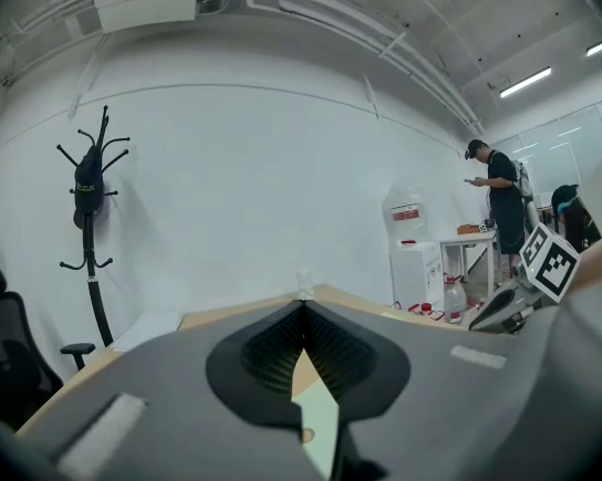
Q: Compared with the spot at (346, 248), is the spot at (256, 268) closer to the camera?
(A) Yes (B) No
A: A
Q: quick q: the spot at (251, 288) farther from cam than the spot at (414, 201)?
(A) Yes (B) No
A: B
Q: Estimate the camera's range to the spot at (376, 226).
(A) 1873 mm (B) 1159 mm (C) 717 mm (D) 443 mm
A: B
Q: Estimate how far from the lens the spot at (332, 210) is.
(A) 1011 mm (B) 566 mm
A: A
